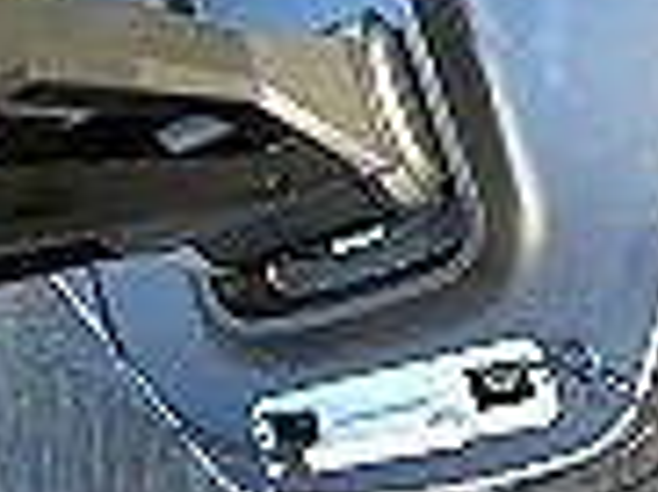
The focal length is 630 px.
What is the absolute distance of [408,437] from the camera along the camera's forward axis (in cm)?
42.6

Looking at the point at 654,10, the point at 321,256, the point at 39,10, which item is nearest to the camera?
the point at 39,10

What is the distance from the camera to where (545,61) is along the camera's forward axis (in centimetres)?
39.3

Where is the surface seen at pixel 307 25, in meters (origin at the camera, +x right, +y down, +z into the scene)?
(-0.016, -0.175, 0.500)

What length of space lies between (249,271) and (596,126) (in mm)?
282

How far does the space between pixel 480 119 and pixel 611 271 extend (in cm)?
12.8

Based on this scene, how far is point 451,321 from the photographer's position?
0.425 m

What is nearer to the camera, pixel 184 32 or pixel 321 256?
pixel 184 32

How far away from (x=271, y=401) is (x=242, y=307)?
7.5cm

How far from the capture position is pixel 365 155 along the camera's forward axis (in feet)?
1.109

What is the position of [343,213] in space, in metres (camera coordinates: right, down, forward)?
(0.010, -0.021, 0.398)

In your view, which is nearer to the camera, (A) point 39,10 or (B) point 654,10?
(A) point 39,10

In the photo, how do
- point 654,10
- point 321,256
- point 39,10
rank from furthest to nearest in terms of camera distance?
1. point 321,256
2. point 654,10
3. point 39,10

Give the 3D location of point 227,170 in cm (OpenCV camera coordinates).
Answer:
(-4.2, -3.2, 27.2)

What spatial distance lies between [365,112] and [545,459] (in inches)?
9.73

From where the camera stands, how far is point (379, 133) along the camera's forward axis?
0.352 metres

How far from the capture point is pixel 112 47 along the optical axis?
0.709 ft

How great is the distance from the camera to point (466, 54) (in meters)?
0.415

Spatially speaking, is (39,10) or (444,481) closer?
(39,10)

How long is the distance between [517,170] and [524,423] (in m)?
0.165

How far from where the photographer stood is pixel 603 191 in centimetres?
38.0

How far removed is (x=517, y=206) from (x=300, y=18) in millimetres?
236

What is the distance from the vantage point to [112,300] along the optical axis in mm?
552
